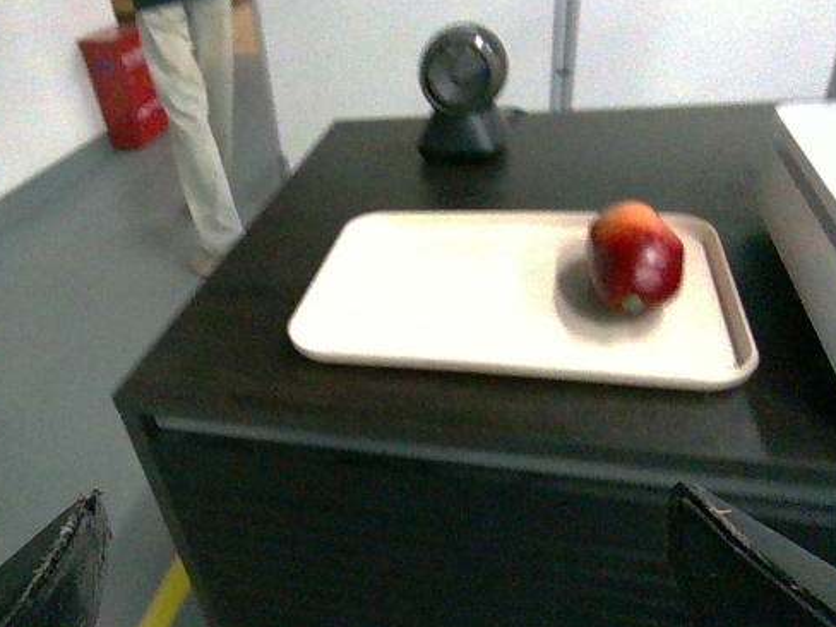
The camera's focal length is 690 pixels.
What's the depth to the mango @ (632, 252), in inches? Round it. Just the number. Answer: 18
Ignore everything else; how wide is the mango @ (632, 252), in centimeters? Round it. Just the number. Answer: 6
